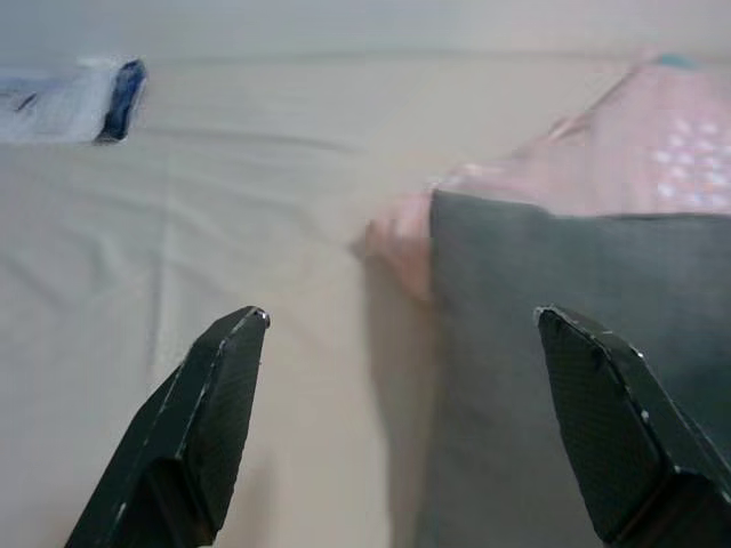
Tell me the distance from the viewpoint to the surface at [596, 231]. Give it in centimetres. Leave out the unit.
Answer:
27.9
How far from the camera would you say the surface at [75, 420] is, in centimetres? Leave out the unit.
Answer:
40.9
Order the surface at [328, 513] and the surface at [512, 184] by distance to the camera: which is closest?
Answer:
surface at [328, 513]
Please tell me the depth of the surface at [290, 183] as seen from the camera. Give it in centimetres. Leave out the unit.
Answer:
59.1
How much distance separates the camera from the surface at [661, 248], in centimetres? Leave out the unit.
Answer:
25.7
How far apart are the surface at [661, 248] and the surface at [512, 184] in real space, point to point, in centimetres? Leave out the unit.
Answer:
17.5
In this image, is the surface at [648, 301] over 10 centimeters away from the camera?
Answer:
Yep.
